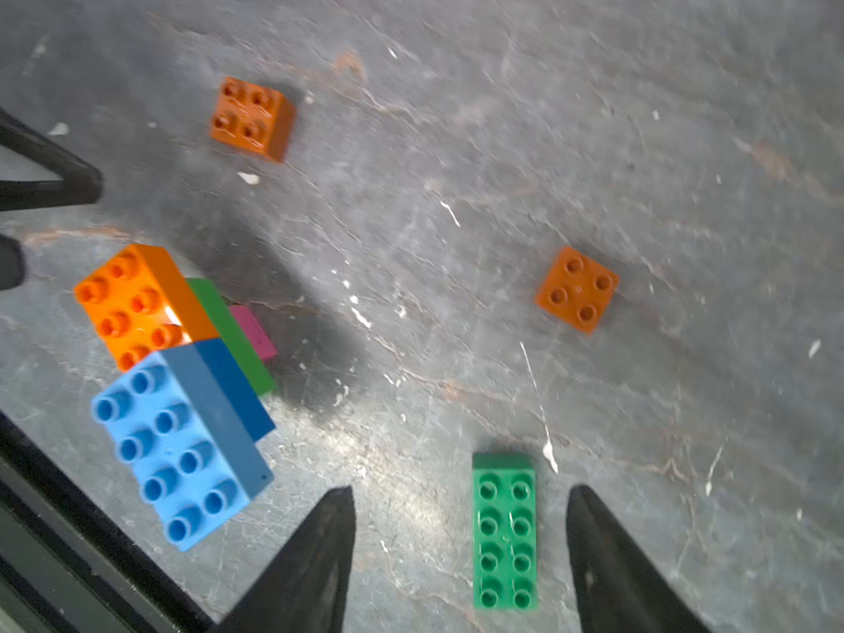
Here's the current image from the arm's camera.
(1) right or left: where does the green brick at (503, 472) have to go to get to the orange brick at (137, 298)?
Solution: Left.
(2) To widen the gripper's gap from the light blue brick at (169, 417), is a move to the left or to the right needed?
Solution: Right.
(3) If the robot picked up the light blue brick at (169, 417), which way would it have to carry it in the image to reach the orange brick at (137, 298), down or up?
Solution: Up.
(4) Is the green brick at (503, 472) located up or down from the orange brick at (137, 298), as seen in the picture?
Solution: Down.
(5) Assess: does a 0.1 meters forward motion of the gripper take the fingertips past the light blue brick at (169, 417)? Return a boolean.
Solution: True
